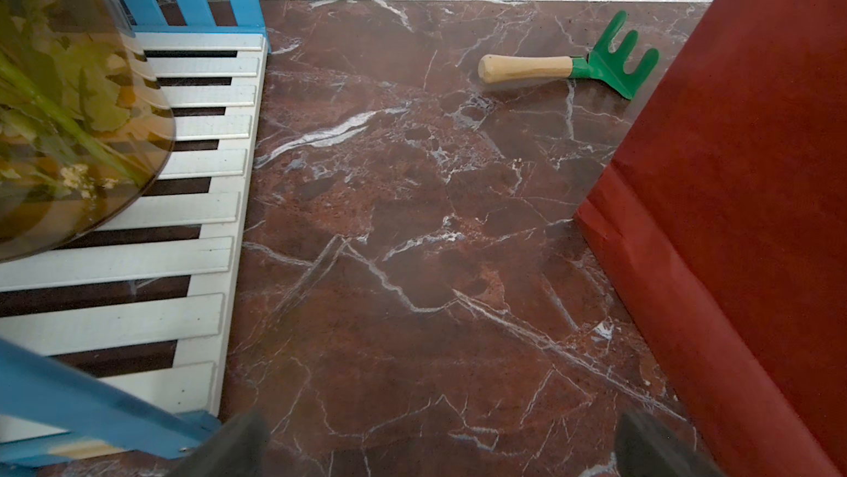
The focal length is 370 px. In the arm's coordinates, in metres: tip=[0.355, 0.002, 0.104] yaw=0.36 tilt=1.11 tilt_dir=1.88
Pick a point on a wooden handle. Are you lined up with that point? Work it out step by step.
Wooden handle: at (498, 69)
Going straight down, the gripper lands at: (418, 469)
Error right in the image ≈ 0.059 m
Error up in the image ≈ 0.266 m
Image right, in the arm's axes = (cos(yaw), sin(yaw)) = (cos(0.36), sin(0.36)) = (0.936, 0.352)
Image up, in the arm's axes = (-sin(yaw), cos(yaw)) = (-0.352, 0.936)
Move = error right · image right + error up · image up = 0.059 · (0.936, 0.352) + 0.266 · (-0.352, 0.936) = (-0.038, 0.270) m
New position = tip + move = (0.355, 0.002) + (-0.038, 0.270) = (0.317, 0.272) m
Distance to move = √((-0.038)² + 0.270²) = 0.273 m
Lined up (within 0.02 m)? 0.273 ≥ 0.02, so no
